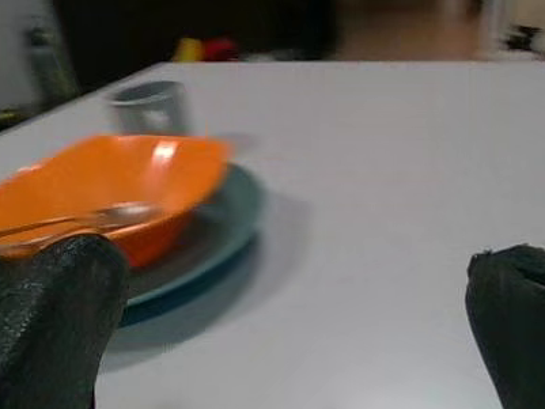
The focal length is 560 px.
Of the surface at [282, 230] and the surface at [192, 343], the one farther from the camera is the surface at [282, 230].
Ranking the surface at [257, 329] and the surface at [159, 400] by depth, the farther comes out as the surface at [257, 329].
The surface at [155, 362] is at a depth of 12.0 inches.
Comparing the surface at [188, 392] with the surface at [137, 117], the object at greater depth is the surface at [137, 117].
